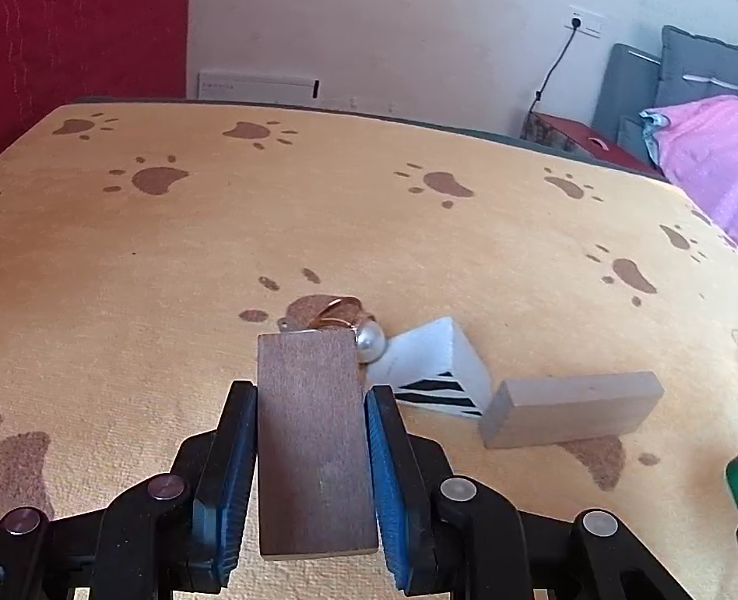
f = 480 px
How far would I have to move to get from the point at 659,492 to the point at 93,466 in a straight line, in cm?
Roughly 24.4 cm
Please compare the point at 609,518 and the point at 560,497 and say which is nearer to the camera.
The point at 609,518
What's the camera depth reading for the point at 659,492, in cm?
Roughly 18.5 cm
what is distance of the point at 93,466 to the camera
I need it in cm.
Roughly 14.7 cm
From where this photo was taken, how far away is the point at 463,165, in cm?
Roughly 41.2 cm
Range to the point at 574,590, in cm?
Roughly 6.5 cm
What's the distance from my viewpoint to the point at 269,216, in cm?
Roughly 29.3 cm
